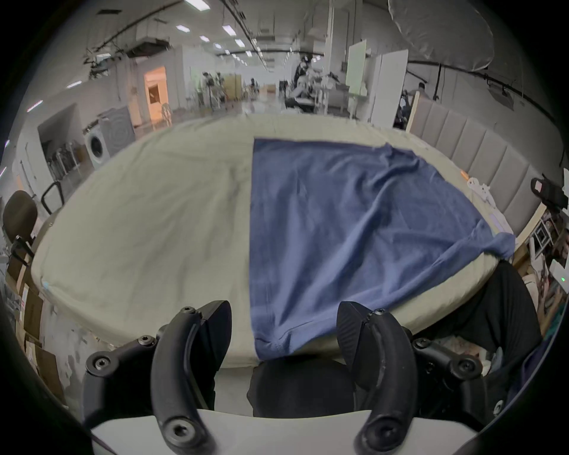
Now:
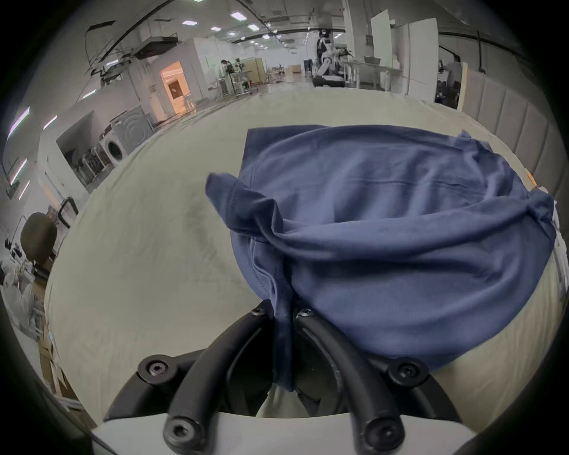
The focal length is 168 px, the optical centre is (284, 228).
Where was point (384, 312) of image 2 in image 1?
[316, 190]
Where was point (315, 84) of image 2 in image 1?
[286, 105]
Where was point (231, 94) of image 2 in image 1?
[207, 107]
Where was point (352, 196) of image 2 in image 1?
[304, 164]
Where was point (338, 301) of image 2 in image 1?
[299, 186]
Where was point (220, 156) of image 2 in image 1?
[237, 149]
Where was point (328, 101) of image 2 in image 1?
[296, 125]
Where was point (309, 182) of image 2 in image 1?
[286, 160]
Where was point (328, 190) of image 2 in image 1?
[294, 162]
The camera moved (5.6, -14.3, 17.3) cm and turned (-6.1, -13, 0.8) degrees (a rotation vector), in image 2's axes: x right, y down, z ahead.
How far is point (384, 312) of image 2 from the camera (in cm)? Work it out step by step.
Same point in image 1: (316, 190)
Lens distortion: too large to triangulate
Depth ≈ 8.0 cm
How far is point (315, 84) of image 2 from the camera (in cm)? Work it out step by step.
Same point in image 1: (286, 105)
Lens distortion: too large to triangulate
Depth ≈ 272.7 cm
